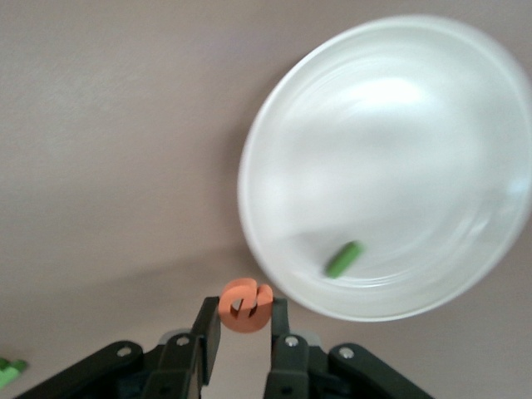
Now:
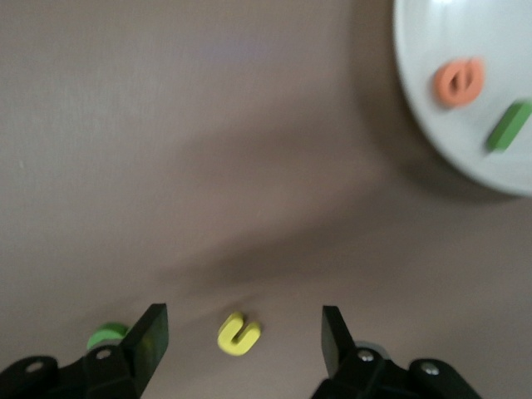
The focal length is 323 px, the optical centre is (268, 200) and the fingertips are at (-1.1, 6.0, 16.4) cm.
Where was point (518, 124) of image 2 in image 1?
[348, 260]
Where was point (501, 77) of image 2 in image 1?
[342, 222]
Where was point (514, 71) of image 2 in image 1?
[353, 220]
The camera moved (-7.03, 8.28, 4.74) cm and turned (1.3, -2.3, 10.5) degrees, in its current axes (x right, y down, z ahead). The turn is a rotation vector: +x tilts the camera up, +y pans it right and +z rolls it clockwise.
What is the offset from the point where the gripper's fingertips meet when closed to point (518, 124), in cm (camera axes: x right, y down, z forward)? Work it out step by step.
In image 1: (348, 260)
Lens distortion: small
With the camera's turn undone = (348, 260) rotated by (-1.3, 2.3, -10.5) degrees = (373, 251)
Disparity in x = 373 - 518 = -145 px
Pixels from centre = 373 - 268 = 105 px
Depth = (focal length * move right - pixels from centre * move ahead) / disparity = (323 * (-7.03) - 105 * 4.74) / (-145) = (-2270.69 - 497.7) / (-145) = -2768.39 / (-145) = 19.1 cm
Right of the camera: about 15.0 cm
Down from the camera: about -4.6 cm
Offset = (right, down, depth) - fingertips = (15.0, -4.6, 19.1) - (-1.1, 6.0, 16.4) = (16.1, -10.6, 2.7) cm
Is that point where the fingertips would close? no
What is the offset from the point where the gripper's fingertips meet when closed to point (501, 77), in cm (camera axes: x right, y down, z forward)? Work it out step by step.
In image 1: (342, 222)
Lens distortion: small
With the camera's turn undone = (342, 222) rotated by (-1.3, 2.3, -10.5) degrees = (359, 214)
Disparity in x = 359 - 501 = -142 px
Pixels from centre = 359 - 268 = 91 px
Depth = (focal length * move right - pixels from centre * move ahead) / disparity = (323 * (-7.03) - 91 * 4.74) / (-142) = (-2270.69 - 431.34) / (-142) = -2702.03 / (-142) = 19.0 cm
Right of the camera: about 13.9 cm
Down from the camera: about -7.3 cm
Offset = (right, down, depth) - fingertips = (13.9, -7.3, 19.0) - (-1.1, 6.0, 16.4) = (15.0, -13.3, 2.6) cm
Is that point where the fingertips would close? no
